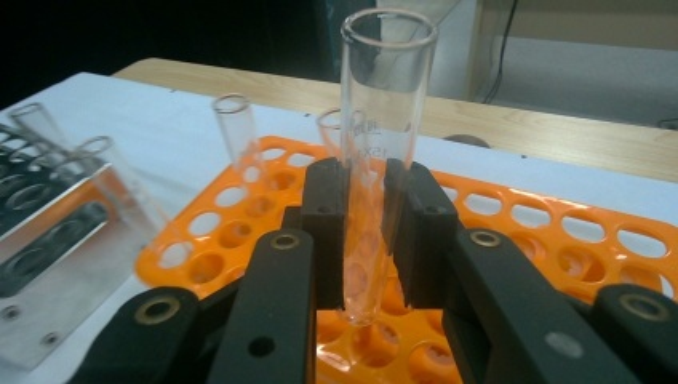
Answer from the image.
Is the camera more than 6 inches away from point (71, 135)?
yes
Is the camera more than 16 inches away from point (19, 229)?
no
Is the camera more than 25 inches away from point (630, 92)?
yes
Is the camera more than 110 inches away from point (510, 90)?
no
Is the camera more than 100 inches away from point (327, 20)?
no
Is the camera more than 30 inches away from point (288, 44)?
yes
